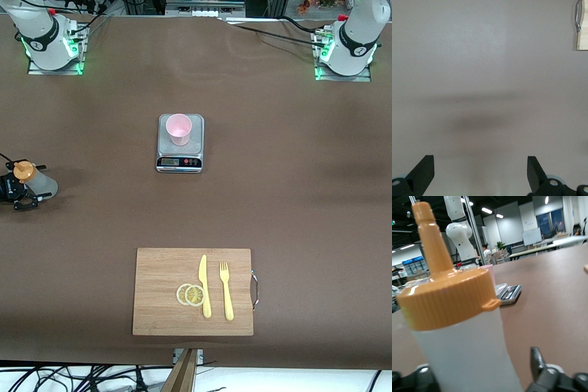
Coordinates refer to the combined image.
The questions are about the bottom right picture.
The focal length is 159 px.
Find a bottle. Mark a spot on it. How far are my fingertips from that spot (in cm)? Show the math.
Where the fingertips would meet: pixel (494, 352), depth ≈ 16.4 cm
Bottle: pixel (459, 331), depth ≈ 7.6 cm
Forward = object depth - fingertip depth = 7.6 - 16.4 = -8.8 cm
Right of the fingertips ≈ -1.1 cm
Down from the fingertips ≈ -4.2 cm
Distance = √(forward² + right² + down²) = √((-8.8)² + (-1.1)² + (-4.2)²) = 9.8 cm
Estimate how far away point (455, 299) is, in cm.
7.3
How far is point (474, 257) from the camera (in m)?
1.22
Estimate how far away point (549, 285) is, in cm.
55.6
